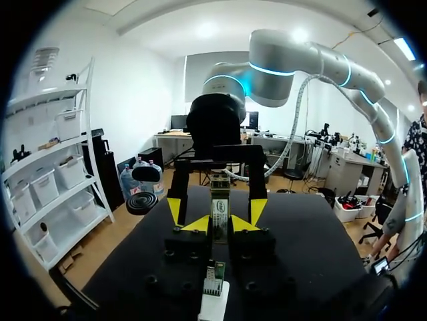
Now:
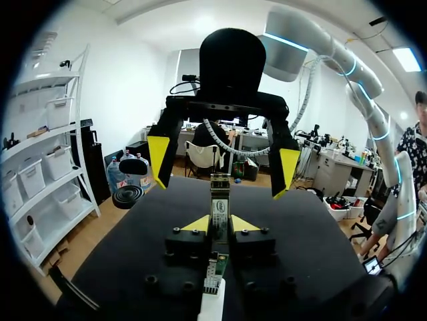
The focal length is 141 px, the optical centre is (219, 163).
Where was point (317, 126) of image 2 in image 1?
[326, 124]
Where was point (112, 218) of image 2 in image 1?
[127, 224]
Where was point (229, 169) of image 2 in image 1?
[241, 172]
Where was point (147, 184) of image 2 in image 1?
[160, 190]
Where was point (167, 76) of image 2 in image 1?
[175, 82]
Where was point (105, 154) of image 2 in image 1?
[118, 161]
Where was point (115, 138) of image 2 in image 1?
[127, 145]
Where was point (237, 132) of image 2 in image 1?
[248, 135]
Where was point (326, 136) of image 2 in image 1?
[336, 135]
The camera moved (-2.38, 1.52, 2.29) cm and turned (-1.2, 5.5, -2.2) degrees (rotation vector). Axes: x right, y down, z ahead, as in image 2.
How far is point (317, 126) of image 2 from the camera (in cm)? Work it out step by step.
Same point in image 1: (326, 124)
Lens distortion: too large to triangulate
Depth ~ 179.4 cm
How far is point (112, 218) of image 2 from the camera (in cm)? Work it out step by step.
Same point in image 1: (127, 224)
Lens distortion: too large to triangulate
Depth ~ 111.4 cm
